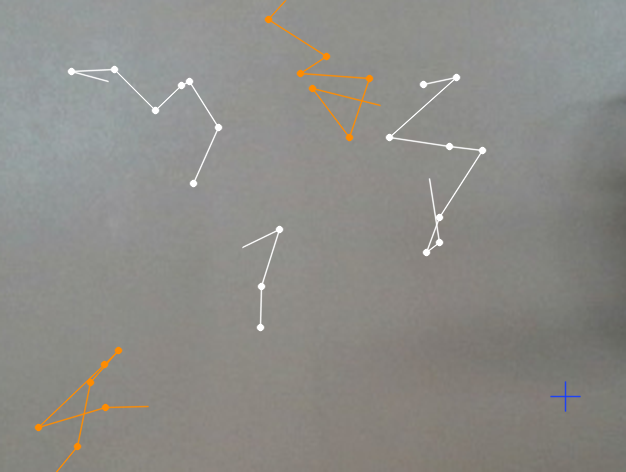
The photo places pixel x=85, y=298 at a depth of 604 mm.
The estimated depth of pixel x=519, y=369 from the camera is 616 mm.
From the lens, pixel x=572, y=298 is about 612 mm away.
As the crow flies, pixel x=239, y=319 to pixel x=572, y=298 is 253 mm.
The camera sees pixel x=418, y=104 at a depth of 596 mm.
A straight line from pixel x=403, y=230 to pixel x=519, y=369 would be 140 mm long.
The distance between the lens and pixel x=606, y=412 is 621 mm.
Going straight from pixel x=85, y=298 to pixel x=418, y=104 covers 286 mm.
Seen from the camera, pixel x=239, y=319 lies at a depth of 608 mm.
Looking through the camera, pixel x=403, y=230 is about 604 mm away.
